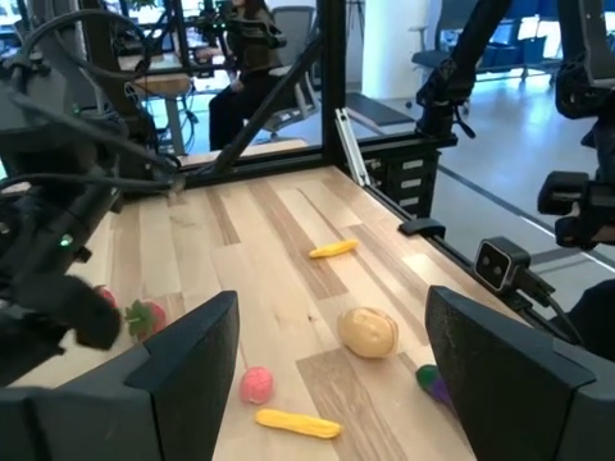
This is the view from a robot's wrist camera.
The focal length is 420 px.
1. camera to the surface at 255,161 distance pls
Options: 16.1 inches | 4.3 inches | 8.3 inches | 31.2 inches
31.2 inches
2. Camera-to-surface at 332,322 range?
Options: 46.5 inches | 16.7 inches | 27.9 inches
16.7 inches
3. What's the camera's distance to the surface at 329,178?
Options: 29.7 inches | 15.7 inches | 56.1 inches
29.7 inches
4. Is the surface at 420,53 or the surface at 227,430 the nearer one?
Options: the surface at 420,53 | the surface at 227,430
the surface at 227,430
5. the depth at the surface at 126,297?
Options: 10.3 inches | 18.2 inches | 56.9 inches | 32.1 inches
18.2 inches
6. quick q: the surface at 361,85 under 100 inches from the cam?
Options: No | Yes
No
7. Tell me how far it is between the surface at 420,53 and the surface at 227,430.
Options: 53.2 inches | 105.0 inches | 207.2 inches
207.2 inches
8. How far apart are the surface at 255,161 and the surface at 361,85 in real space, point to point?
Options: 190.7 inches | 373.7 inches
190.7 inches
